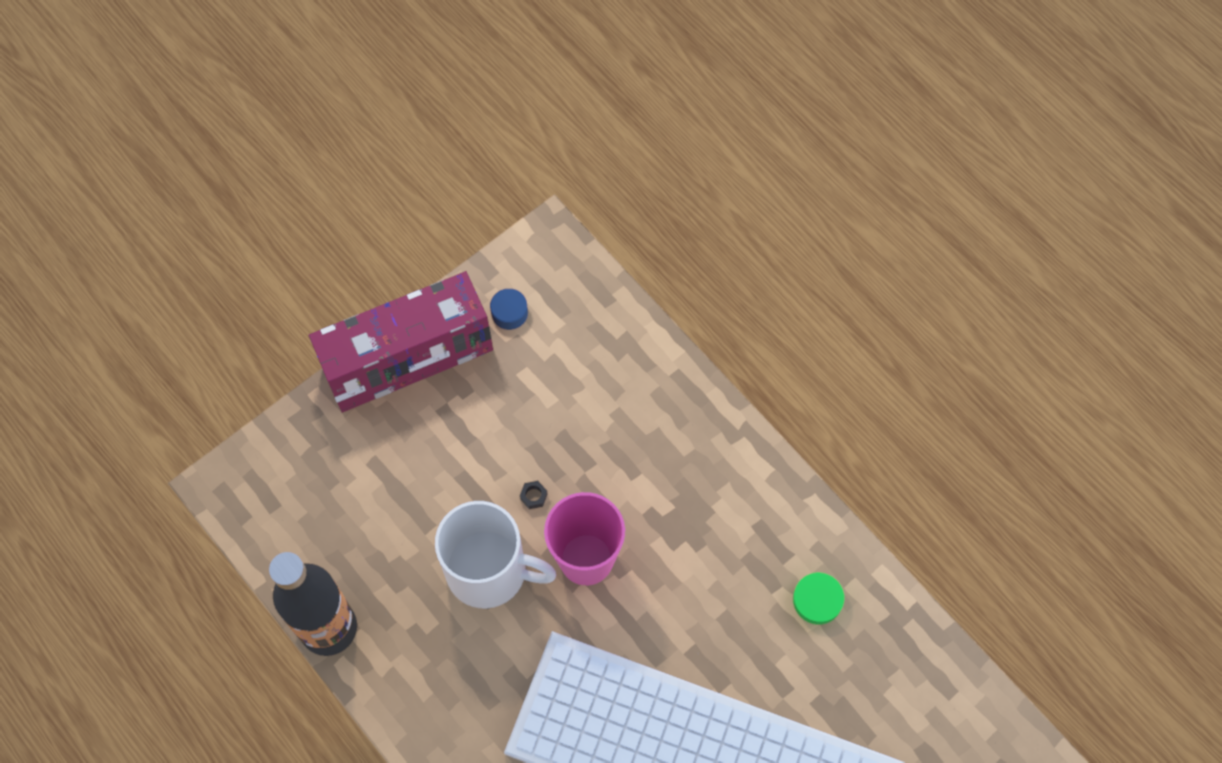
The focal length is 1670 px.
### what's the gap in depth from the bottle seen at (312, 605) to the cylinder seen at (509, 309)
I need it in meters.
approximately 0.26 m

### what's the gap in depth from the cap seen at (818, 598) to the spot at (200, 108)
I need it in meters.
approximately 1.00 m

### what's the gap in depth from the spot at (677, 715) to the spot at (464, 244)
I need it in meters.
approximately 0.96 m

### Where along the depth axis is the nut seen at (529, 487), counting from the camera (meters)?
approximately 1.75 m

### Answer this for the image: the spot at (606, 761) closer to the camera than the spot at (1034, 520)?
yep

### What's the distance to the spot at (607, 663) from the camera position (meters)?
approximately 1.67 m

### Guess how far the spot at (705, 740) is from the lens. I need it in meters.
approximately 1.64 m

